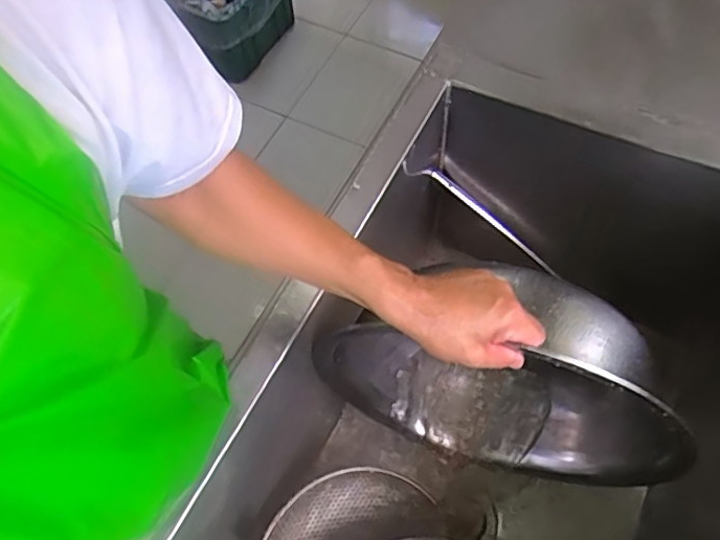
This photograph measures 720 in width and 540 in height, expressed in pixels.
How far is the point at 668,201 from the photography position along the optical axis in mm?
733

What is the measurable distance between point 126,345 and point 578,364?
356mm

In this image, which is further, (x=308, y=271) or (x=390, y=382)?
(x=390, y=382)

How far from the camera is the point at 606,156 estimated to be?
725 mm

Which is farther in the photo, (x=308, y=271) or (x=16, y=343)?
(x=308, y=271)

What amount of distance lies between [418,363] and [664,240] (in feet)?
1.214

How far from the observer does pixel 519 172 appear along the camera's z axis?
82.8cm

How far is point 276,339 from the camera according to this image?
600 mm

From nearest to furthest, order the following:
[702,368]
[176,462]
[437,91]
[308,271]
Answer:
[176,462], [308,271], [437,91], [702,368]

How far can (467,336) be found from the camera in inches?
18.69

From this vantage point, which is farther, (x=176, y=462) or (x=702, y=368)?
(x=702, y=368)

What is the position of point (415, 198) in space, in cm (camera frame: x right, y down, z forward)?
(8.7, -11.2, 91.4)

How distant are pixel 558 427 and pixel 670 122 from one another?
0.412 m

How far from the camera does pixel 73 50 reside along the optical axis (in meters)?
0.240

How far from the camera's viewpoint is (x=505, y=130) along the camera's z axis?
77.5cm

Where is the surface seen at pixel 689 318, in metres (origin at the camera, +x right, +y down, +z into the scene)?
(0.458, 0.068, 0.822)

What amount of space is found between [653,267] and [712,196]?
152 millimetres

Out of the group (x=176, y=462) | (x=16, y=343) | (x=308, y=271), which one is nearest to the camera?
(x=16, y=343)

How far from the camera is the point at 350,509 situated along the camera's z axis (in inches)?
32.02

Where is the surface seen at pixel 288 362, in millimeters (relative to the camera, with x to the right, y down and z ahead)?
(-119, 154, 965)

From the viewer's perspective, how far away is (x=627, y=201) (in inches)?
30.28

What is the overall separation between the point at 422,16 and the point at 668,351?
7.228ft

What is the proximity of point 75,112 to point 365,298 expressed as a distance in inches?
10.77
